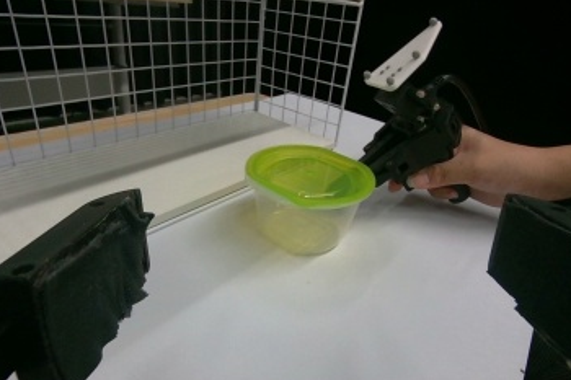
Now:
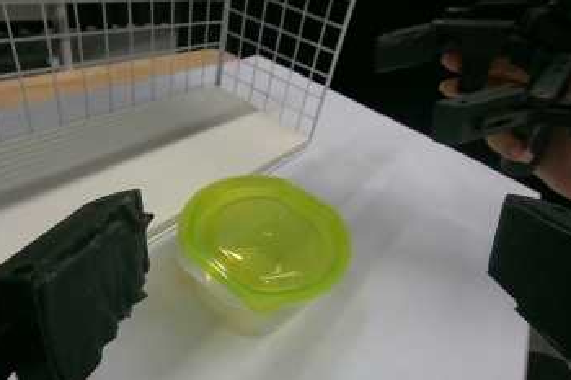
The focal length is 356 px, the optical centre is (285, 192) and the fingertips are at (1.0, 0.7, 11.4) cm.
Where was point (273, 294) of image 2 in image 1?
[315, 199]
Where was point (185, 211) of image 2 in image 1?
[247, 165]
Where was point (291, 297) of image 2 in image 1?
[329, 201]
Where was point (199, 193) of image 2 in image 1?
[254, 155]
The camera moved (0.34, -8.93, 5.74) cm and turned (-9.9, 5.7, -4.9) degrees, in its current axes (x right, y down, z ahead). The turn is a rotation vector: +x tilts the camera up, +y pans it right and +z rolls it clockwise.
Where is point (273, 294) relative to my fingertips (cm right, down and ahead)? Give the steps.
Match in image 1: (315, 199)
Lens distortion: small
With the camera's turn undone = (315, 199) rotated by (9.9, -5.7, 4.9) degrees = (282, 138)
Shift in y = 138 - 294 = -156 px
Pixels from centre = 138 - 192 = -54 px
Depth = (focal length * move down - pixels from centre * move ahead) / shift = (356 * (-8.93) - (-54) * 5.74) / (-156) = (-3179.08 - (-309.96)) / (-156) = -2869.12 / (-156) = 18.4 cm
Right of the camera = (x - centre x) * depth / focal length = (273 - 285) * 18.4 / 356 = -0.6 cm
Down from the camera = (y - centre y) * depth / focal length = (294 - 192) * 18.4 / 356 = 5.3 cm
Offset = (right, down, depth) - fingertips = (-0.6, 5.3, 18.4) - (1.0, 0.7, 11.4) = (-1.6, 4.6, 7.0) cm
Would the fingertips close on that exact spot? no
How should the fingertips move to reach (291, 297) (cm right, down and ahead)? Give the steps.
Match in image 1: (329, 201)
Lens distortion: small
With the camera's turn undone = (329, 201) rotated by (9.9, -5.7, 4.9) degrees = (295, 142)
Shift in y = 142 - 297 = -155 px
Pixels from centre = 142 - 192 = -50 px
Depth = (focal length * move down - pixels from centre * move ahead) / shift = (356 * (-8.93) - (-50) * 5.74) / (-155) = (-3179.08 - (-287)) / (-155) = -2892.08 / (-155) = 18.7 cm
Right of the camera = (x - centre x) * depth / focal length = (291 - 285) * 18.7 / 356 = 0.3 cm
Down from the camera = (y - centre y) * depth / focal length = (297 - 192) * 18.7 / 356 = 5.5 cm
Offset = (right, down, depth) - fingertips = (0.3, 5.5, 18.7) - (1.0, 0.7, 11.4) = (-0.7, 4.8, 7.3) cm
Would the fingertips close on that exact spot? no
